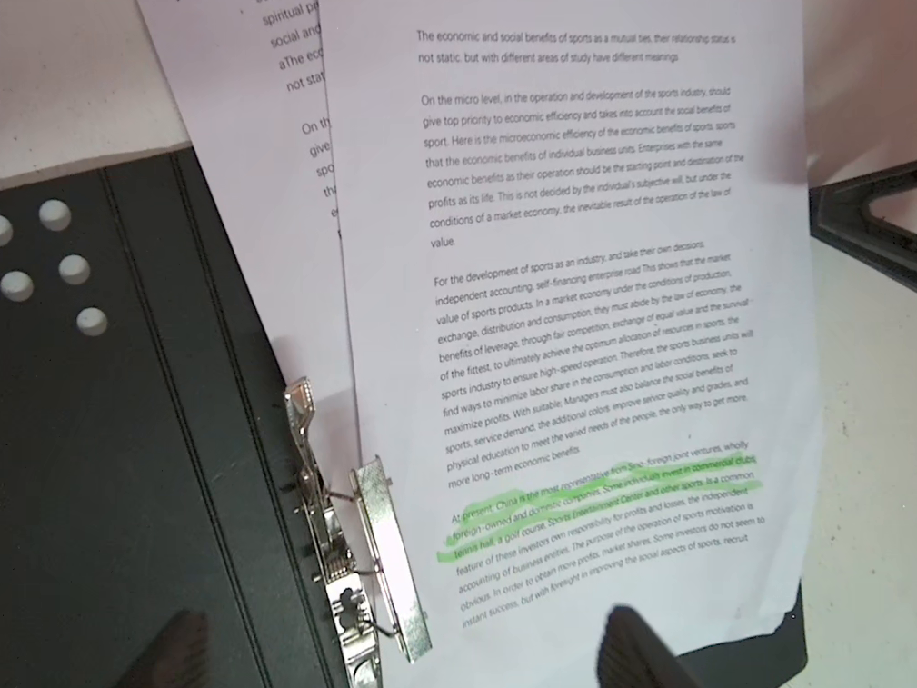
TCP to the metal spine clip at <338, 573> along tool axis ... 9.0 cm
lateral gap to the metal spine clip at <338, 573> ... 1.7 cm to the left
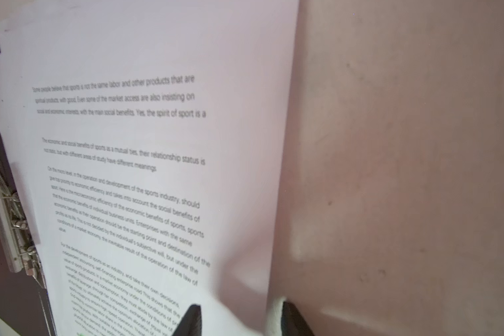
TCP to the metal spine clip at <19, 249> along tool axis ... 9.3 cm
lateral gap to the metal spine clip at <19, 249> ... 19.0 cm to the left
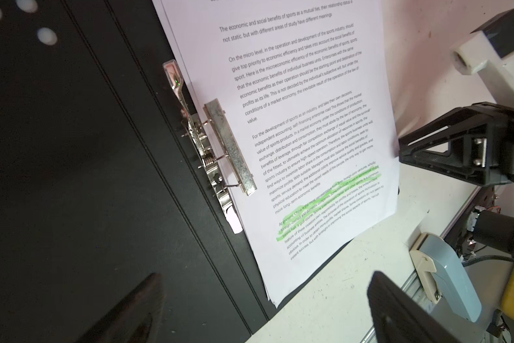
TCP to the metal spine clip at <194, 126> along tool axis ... 9.2 cm
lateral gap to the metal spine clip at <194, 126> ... 4.7 cm to the left
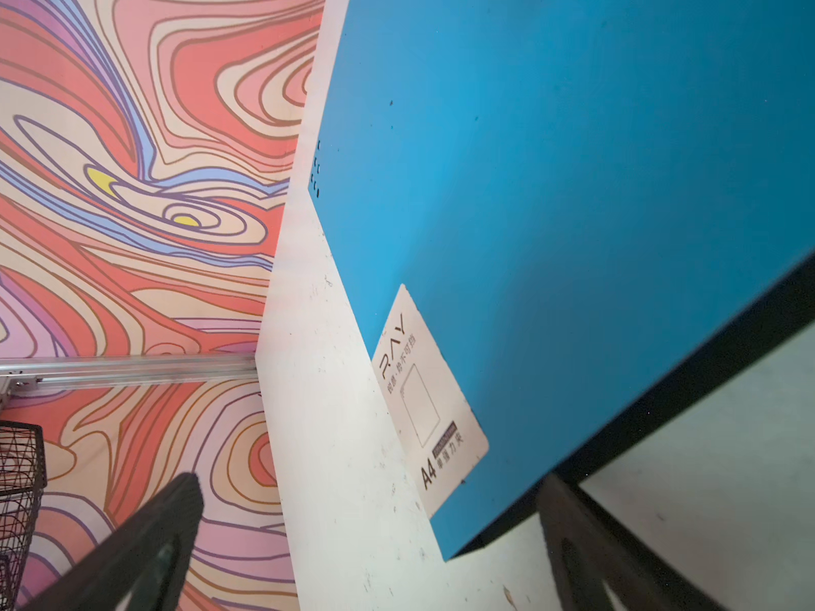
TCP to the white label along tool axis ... 3.7 cm
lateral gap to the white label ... 3.2 cm to the right
